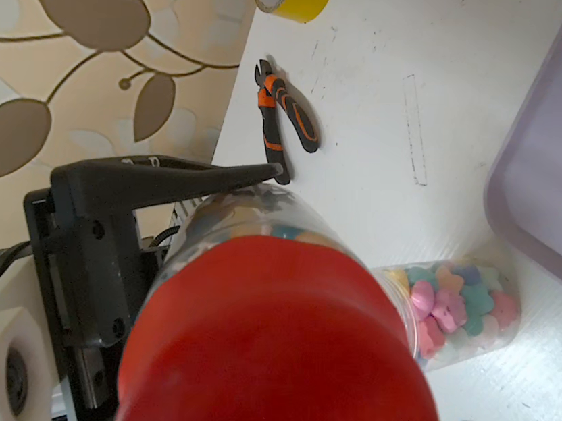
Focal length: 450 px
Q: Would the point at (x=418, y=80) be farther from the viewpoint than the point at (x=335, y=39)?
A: no
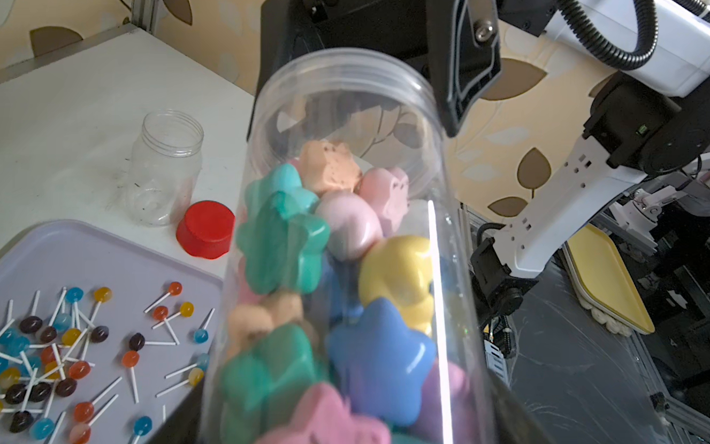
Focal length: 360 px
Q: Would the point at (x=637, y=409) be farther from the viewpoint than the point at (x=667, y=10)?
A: yes
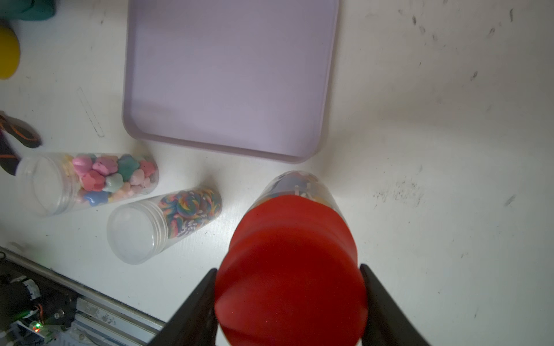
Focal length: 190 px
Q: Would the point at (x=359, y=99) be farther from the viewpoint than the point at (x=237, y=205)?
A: no
